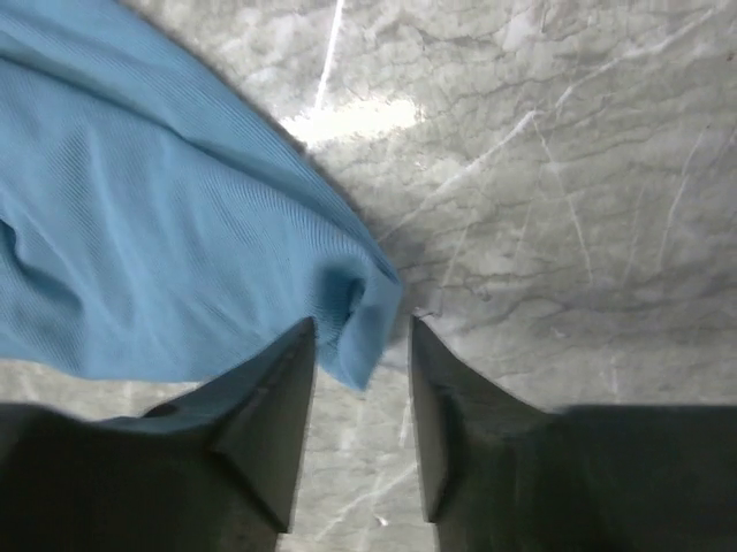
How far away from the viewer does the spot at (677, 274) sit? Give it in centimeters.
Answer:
Maybe 16.6 cm.
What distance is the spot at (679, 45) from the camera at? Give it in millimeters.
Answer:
I'd say 149 mm.
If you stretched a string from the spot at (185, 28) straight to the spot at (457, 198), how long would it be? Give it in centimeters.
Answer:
Just about 14.1 cm.
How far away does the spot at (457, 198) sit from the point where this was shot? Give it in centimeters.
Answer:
Its depth is about 18.3 cm.
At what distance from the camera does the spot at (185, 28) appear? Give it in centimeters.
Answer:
Maybe 19.7 cm.
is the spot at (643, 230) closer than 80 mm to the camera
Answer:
no
